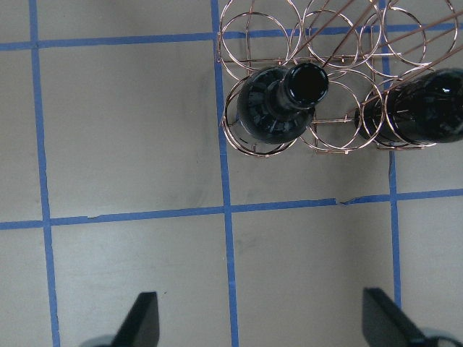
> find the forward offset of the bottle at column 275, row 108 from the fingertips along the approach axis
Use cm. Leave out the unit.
11.5
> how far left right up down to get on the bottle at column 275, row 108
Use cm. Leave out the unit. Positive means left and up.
-2.2, 10.0
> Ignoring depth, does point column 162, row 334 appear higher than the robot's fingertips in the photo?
no
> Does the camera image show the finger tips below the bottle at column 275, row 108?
yes
